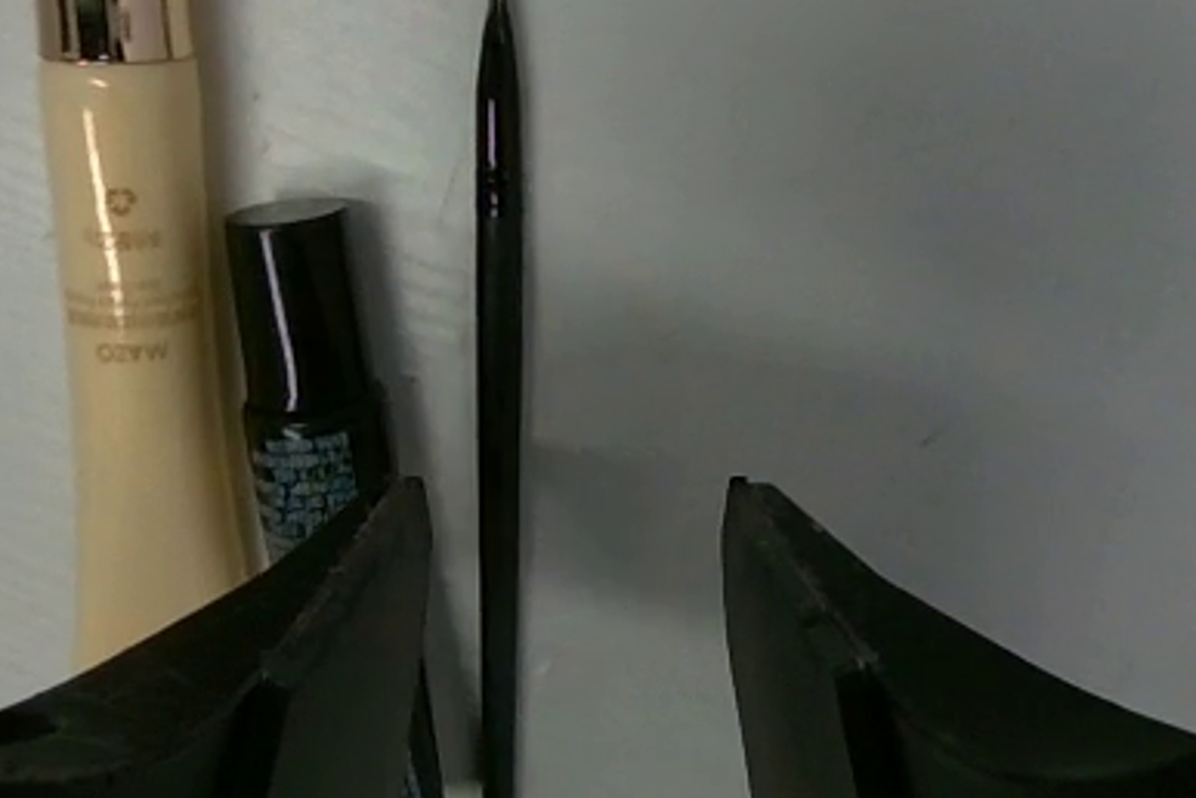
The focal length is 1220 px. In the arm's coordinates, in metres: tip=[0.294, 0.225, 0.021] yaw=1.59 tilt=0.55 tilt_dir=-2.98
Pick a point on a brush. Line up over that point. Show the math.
Brush: at (499, 310)
Going straight down, the gripper lands at: (584, 445)
Gap right in the image: about -0.011 m
Gap up in the image: about 0.019 m
Image right, in the arm's axes = (cos(yaw), sin(yaw)) = (cos(1.59), sin(1.59)) = (-0.019, 1.000)
Image up, in the arm's axes = (-sin(yaw), cos(yaw)) = (-1.000, -0.019)
Move = gap right * image right + gap up * image up = -0.011 * (-0.019, 1.000) + 0.019 * (-1.000, -0.019) = (-0.019, -0.011) m
Target = tip + move = (0.294, 0.225) + (-0.019, -0.011) = (0.275, 0.214) m
Length of the move = sqrt((-0.019)^2 + (-0.011)^2) = 0.022 m
Already lined up (within 0.02 m)? 0.022 >= 0.02, so no
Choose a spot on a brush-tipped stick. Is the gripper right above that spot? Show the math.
Brush-tipped stick: at (499, 434)
Going straight down, the gripper lands at: (584, 445)
Gap right in the image: about -0.012 m
Gap up in the image: about 0.002 m
Image right, in the arm's axes = (cos(yaw), sin(yaw)) = (cos(1.59), sin(1.59)) = (-0.019, 1.000)
Image up, in the arm's axes = (-sin(yaw), cos(yaw)) = (-1.000, -0.019)
Move = gap right * image right + gap up * image up = -0.012 * (-0.019, 1.000) + 0.002 * (-1.000, -0.019) = (-0.002, -0.012) m
Target = tip + move = (0.294, 0.225) + (-0.002, -0.012) = (0.292, 0.213) m
Length of the move = sqrt((-0.002)^2 + (-0.012)^2) = 0.012 m
Lined up (within 0.02 m)? 0.012 < 0.02, so yes
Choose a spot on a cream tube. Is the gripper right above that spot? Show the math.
Cream tube: at (134, 310)
Going straight down, the gripper lands at: (584, 445)
Gap right in the image: about -0.055 m
Gap up in the image: about 0.023 m
Image right, in the arm's axes = (cos(yaw), sin(yaw)) = (cos(1.59), sin(1.59)) = (-0.019, 1.000)
Image up, in the arm's axes = (-sin(yaw), cos(yaw)) = (-1.000, -0.019)
Move = gap right * image right + gap up * image up = -0.055 * (-0.019, 1.000) + 0.023 * (-1.000, -0.019) = (-0.022, -0.055) m
Target = tip + move = (0.294, 0.225) + (-0.022, -0.055) = (0.272, 0.170) m
Length of the move = sqrt((-0.022)^2 + (-0.055)^2) = 0.059 m
Lined up (within 0.02 m)? 0.059 >= 0.02, so no
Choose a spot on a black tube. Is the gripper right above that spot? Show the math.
Black tube: at (304, 357)
Going straight down, the gripper lands at: (584, 445)
Gap right in the image: about -0.034 m
Gap up in the image: about 0.017 m
Image right, in the arm's axes = (cos(yaw), sin(yaw)) = (cos(1.59), sin(1.59)) = (-0.019, 1.000)
Image up, in the arm's axes = (-sin(yaw), cos(yaw)) = (-1.000, -0.019)
Move = gap right * image right + gap up * image up = -0.034 * (-0.019, 1.000) + 0.017 * (-1.000, -0.019) = (-0.016, -0.034) m
Target = tip + move = (0.294, 0.225) + (-0.016, -0.034) = (0.278, 0.191) m
Length of the move = sqrt((-0.016)^2 + (-0.034)^2) = 0.038 m
Lined up (within 0.02 m)? 0.038 >= 0.02, so no
